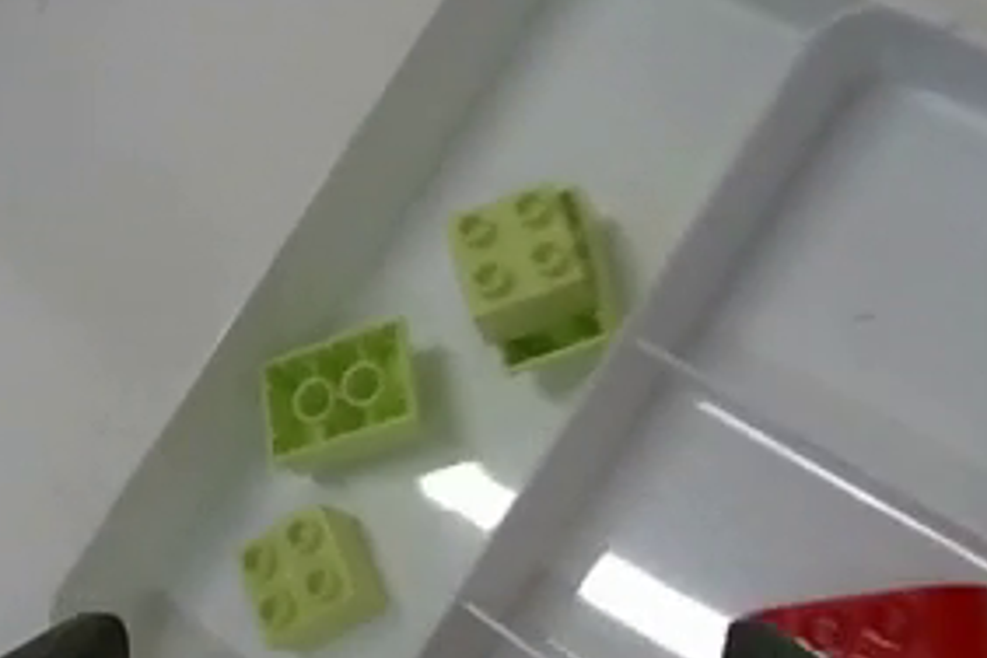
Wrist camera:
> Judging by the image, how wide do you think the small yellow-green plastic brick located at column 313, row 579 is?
roughly 3.7 cm
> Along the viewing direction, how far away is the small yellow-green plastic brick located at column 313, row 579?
roughly 38.6 cm
